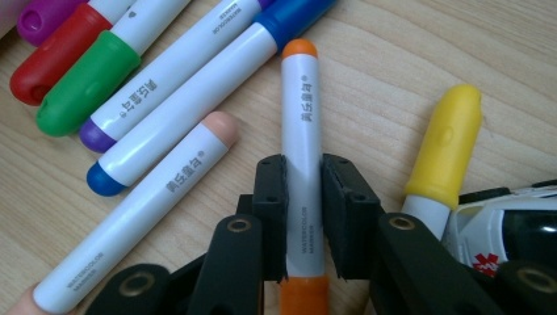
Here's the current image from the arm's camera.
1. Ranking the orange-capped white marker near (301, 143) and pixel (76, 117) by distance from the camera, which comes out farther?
pixel (76, 117)
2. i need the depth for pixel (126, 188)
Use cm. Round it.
11
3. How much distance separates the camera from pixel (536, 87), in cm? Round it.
12
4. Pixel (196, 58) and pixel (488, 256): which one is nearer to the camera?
pixel (488, 256)
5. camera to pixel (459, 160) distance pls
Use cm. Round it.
10
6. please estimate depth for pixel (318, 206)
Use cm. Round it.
8
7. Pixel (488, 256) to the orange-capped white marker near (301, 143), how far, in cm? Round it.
7
